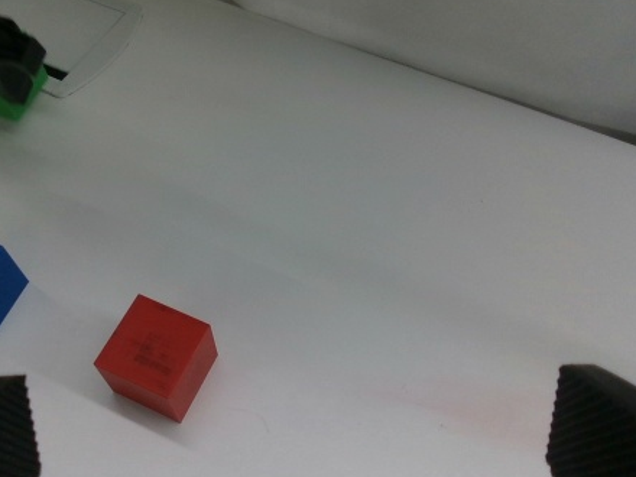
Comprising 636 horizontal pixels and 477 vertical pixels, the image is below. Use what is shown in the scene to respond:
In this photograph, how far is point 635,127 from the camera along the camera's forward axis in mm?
561

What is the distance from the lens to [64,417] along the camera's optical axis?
0.411 m

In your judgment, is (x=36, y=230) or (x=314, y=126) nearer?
(x=36, y=230)

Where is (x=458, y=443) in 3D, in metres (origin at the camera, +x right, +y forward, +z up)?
(0.088, 0.418, -0.128)

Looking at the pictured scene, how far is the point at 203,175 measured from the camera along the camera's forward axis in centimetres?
51.2

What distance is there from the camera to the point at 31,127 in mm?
525

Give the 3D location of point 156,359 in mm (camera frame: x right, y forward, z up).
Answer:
(-93, 374, -70)

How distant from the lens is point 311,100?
56.0 cm

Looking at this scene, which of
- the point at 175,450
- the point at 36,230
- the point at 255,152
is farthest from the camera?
the point at 255,152

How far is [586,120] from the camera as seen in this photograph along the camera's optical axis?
1.875 feet

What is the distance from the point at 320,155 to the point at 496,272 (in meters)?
0.163

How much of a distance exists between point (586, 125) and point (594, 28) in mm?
101

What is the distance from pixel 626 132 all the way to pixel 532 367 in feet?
0.793

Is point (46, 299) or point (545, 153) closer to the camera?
point (46, 299)

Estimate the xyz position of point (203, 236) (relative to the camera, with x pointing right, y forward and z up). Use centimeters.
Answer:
(-8.6, 48.4, 0.2)

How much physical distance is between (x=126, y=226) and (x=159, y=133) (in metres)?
0.091

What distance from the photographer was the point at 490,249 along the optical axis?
0.491 meters

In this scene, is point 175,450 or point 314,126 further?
point 314,126

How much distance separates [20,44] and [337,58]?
0.863 ft

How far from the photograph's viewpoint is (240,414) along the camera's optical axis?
0.418 meters

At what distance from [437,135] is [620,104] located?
148mm

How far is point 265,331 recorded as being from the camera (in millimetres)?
448

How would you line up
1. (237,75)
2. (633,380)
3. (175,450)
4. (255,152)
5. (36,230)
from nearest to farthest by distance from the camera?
(175,450) → (633,380) → (36,230) → (255,152) → (237,75)
